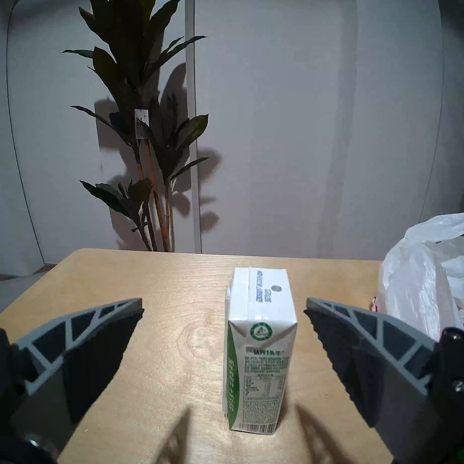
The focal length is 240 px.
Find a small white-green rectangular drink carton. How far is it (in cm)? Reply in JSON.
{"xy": [261, 323], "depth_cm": 11.9}
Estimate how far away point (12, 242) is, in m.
1.572
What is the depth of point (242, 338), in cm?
12.4
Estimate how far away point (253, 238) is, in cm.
162.3
